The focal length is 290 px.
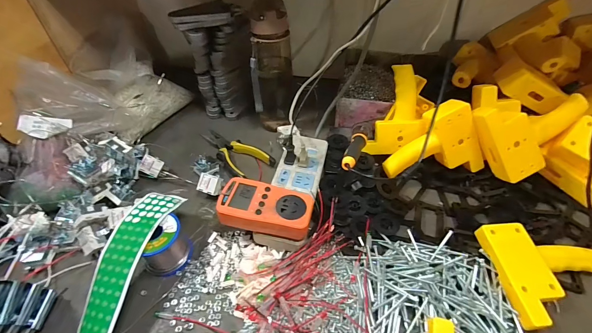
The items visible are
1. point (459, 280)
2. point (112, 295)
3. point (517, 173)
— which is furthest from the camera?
point (517, 173)

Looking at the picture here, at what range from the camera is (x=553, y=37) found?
546 mm

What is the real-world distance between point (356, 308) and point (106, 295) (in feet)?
0.996

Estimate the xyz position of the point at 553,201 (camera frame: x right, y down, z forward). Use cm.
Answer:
(42.5, 5.8, 48.7)

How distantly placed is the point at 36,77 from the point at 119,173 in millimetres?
212

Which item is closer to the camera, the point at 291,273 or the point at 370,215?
the point at 291,273

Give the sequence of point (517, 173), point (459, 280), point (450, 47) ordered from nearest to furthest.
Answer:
1. point (459, 280)
2. point (517, 173)
3. point (450, 47)

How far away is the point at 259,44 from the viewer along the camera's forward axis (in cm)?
50.9

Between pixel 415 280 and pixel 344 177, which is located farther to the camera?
pixel 344 177

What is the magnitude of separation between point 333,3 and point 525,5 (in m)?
0.376

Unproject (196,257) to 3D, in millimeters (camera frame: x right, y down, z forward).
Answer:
(-147, 133, 431)

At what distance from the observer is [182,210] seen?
483 mm

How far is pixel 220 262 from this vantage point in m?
0.417

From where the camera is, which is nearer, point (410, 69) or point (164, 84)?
point (410, 69)

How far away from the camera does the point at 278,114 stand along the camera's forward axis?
0.620 metres

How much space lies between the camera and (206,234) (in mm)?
453

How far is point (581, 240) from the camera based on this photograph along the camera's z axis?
433mm

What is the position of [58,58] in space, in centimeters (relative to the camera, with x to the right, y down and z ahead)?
(-46.5, -21.2, 57.0)

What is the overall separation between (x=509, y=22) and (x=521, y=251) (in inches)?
18.69

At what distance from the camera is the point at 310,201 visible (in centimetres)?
40.8

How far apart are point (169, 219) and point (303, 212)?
186 mm

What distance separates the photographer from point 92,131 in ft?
1.748

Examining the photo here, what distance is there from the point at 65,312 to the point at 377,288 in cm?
40.7
